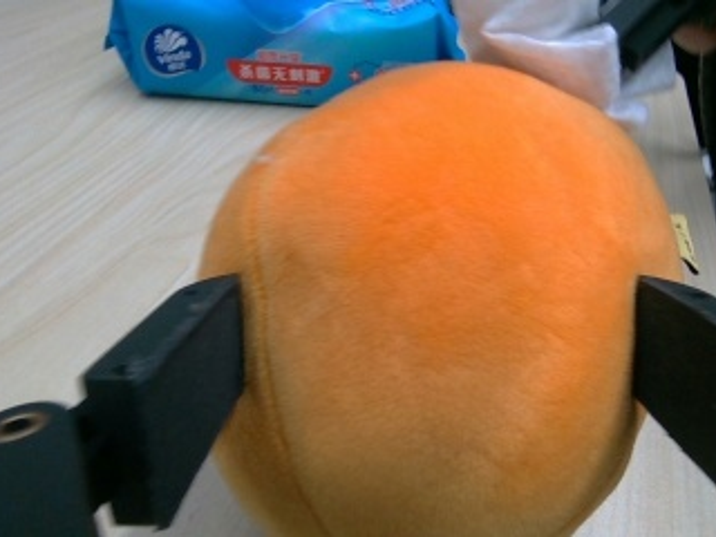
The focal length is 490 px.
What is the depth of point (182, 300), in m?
0.077
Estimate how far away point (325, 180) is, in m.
0.086
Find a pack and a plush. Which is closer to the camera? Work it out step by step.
Pack: at (276, 43), depth: about 27.2 cm
Plush: at (444, 291), depth: about 8.2 cm
Comparison: 8.2 < 27.2
Closer: plush
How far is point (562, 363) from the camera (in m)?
0.081
